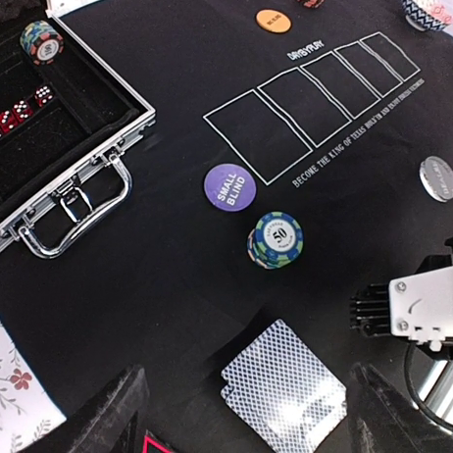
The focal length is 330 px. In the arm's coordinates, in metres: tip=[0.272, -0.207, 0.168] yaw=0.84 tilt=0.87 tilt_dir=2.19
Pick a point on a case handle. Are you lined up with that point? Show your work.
Case handle: at (38, 249)
Going straight down, the gripper lands at: (194, 360)
Error right in the image ~ -0.131 m
Error up in the image ~ 0.074 m
Image right, in the arm's axes = (cos(yaw), sin(yaw)) = (cos(0.84), sin(0.84)) = (0.667, 0.745)
Image up, in the arm's axes = (-sin(yaw), cos(yaw)) = (-0.745, 0.667)
Move = error right * image right + error up * image up = -0.131 * (0.667, 0.745) + 0.074 * (-0.745, 0.667) = (-0.143, -0.048) m
Target = tip + move = (0.272, -0.207) + (-0.143, -0.048) = (0.129, -0.255) m
Length of the move = sqrt((-0.143)**2 + (-0.048)**2) = 0.151 m
Lined up (within 0.02 m)? 0.151 >= 0.02, so no
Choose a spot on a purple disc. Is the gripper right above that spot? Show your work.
Purple disc: at (230, 185)
Going straight down, the gripper lands at: (194, 360)
Error right in the image ~ 0.026 m
Error up in the image ~ 0.151 m
Image right, in the arm's axes = (cos(yaw), sin(yaw)) = (cos(0.84), sin(0.84)) = (0.667, 0.745)
Image up, in the arm's axes = (-sin(yaw), cos(yaw)) = (-0.745, 0.667)
Move = error right * image right + error up * image up = 0.026 * (0.667, 0.745) + 0.151 * (-0.745, 0.667) = (-0.095, 0.120) m
Target = tip + move = (0.272, -0.207) + (-0.095, 0.120) = (0.177, -0.087) m
Length of the move = sqrt((-0.095)**2 + 0.120**2) = 0.153 m
Lined up (within 0.02 m)? 0.153 >= 0.02, so no
